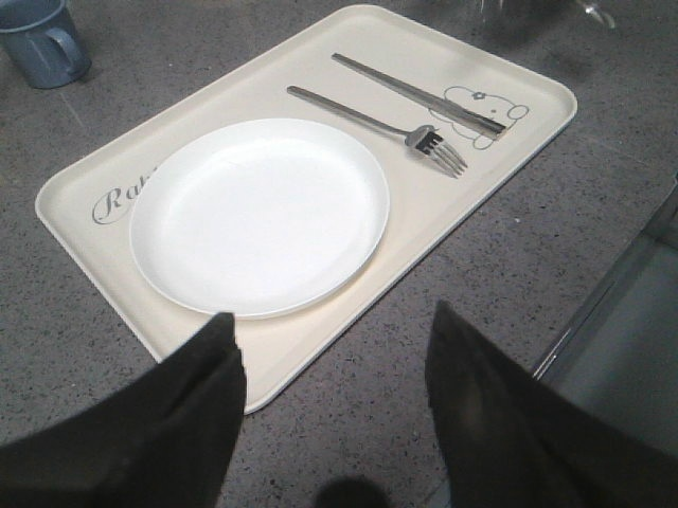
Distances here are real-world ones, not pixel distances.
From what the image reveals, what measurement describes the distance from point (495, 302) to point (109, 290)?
0.832ft

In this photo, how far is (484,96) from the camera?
44.7 cm

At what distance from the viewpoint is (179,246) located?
0.374 meters

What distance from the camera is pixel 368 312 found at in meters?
0.330

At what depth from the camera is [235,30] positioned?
55.8 centimetres

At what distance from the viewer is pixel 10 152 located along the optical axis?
0.463 metres

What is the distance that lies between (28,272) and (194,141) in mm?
153

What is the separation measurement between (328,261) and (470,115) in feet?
0.602

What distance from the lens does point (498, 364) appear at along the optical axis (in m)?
0.091

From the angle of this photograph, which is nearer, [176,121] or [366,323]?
[366,323]

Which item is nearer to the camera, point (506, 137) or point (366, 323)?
point (366, 323)

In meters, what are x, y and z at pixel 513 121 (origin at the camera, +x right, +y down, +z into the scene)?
(0.142, -0.089, 0.426)

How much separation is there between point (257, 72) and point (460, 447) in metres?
0.457

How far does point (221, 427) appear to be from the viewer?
0.315 feet

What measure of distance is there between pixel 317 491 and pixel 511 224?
213 mm

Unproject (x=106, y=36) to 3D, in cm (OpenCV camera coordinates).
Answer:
(-25.6, -21.3, 57.5)

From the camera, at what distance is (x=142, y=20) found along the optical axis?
590mm

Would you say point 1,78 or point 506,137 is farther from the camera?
point 1,78

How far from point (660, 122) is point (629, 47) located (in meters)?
0.102

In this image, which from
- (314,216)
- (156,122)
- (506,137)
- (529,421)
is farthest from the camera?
(156,122)

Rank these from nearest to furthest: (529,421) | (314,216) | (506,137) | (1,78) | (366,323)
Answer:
1. (529,421)
2. (366,323)
3. (314,216)
4. (506,137)
5. (1,78)

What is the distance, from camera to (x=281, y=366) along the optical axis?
0.310 metres

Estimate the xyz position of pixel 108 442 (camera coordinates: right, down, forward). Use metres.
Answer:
(-0.030, 0.027, 0.067)
